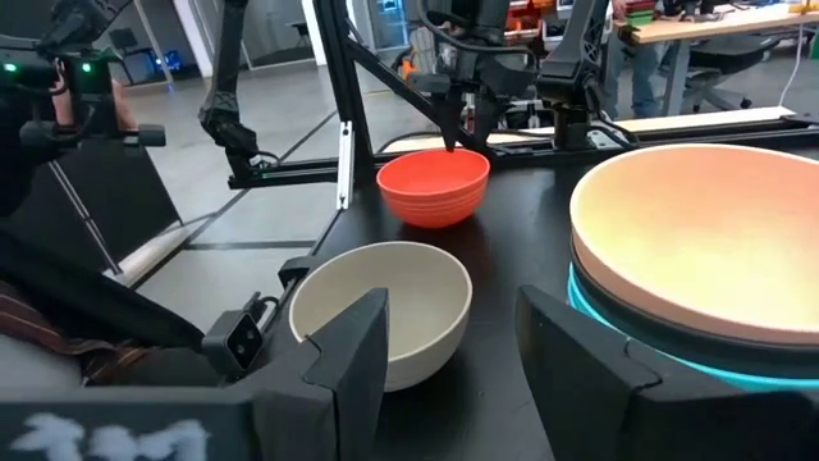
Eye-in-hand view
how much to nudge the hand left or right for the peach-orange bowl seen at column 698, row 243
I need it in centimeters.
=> right by 16.1
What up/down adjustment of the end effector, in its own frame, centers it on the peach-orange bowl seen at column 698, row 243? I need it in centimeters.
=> down by 3.7
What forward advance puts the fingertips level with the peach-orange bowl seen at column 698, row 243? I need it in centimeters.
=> 13.2
